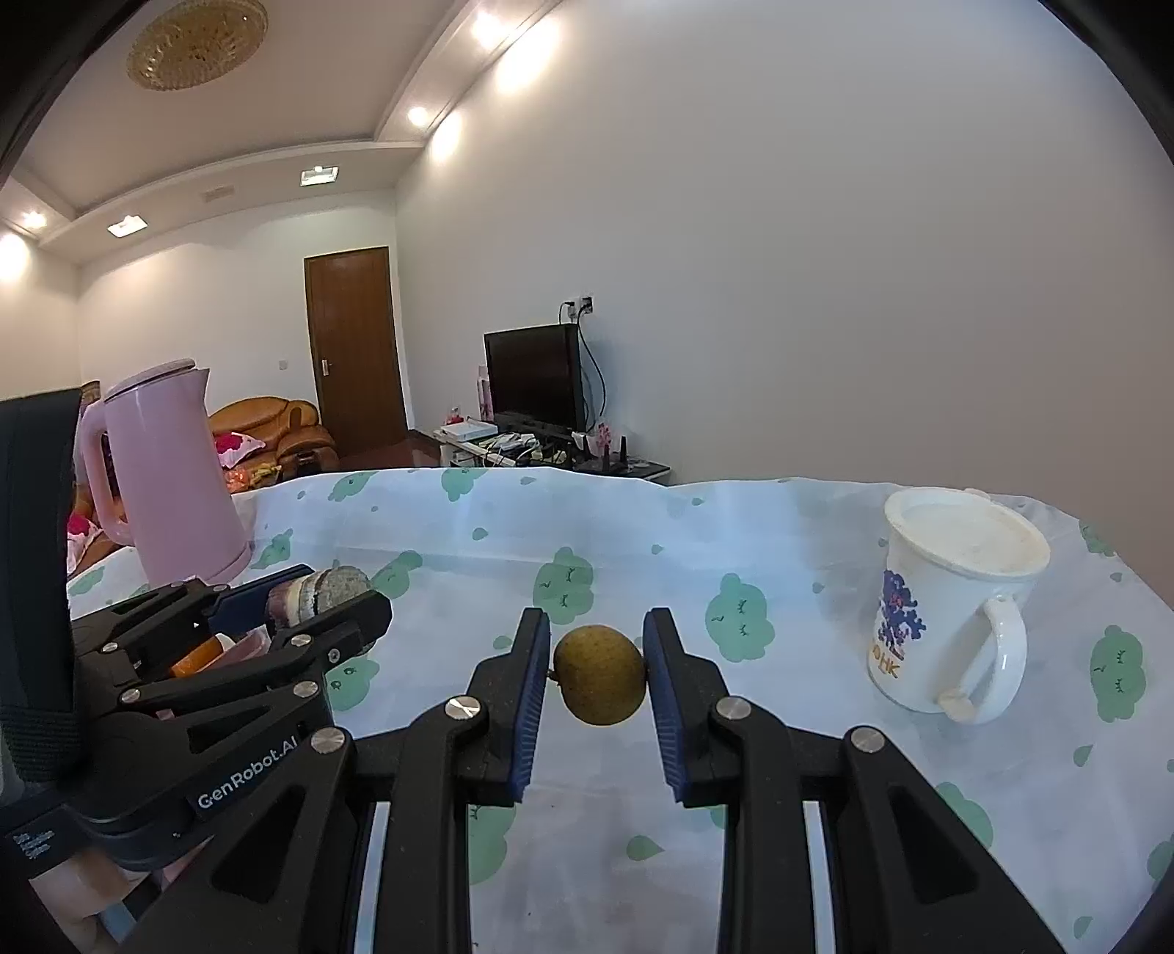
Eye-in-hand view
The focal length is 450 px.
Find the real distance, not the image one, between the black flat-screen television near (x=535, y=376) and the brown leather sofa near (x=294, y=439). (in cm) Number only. 232.2
